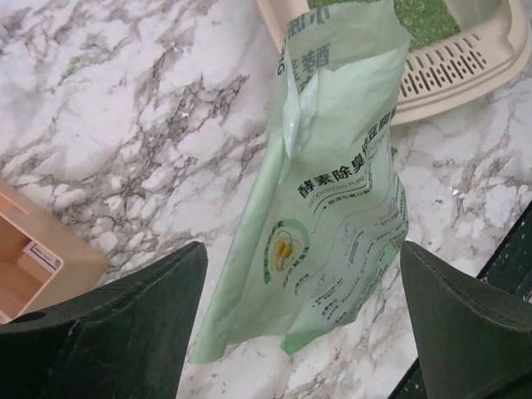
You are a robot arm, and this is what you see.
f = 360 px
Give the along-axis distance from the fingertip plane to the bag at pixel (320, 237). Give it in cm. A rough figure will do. 7 centimeters.
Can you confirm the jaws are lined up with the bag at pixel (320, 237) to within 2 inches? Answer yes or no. No.
